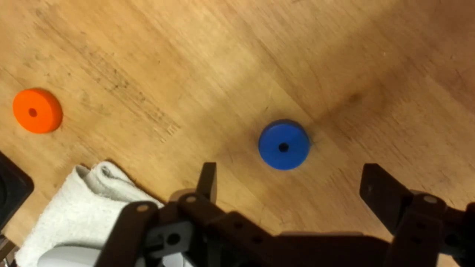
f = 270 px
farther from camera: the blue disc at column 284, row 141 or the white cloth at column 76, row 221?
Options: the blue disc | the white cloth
the white cloth
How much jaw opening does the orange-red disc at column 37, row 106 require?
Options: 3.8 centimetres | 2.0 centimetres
3.8 centimetres
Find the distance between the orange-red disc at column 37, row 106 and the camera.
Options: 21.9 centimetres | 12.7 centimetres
21.9 centimetres
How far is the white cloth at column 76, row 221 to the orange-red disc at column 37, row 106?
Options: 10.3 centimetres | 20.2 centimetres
10.3 centimetres
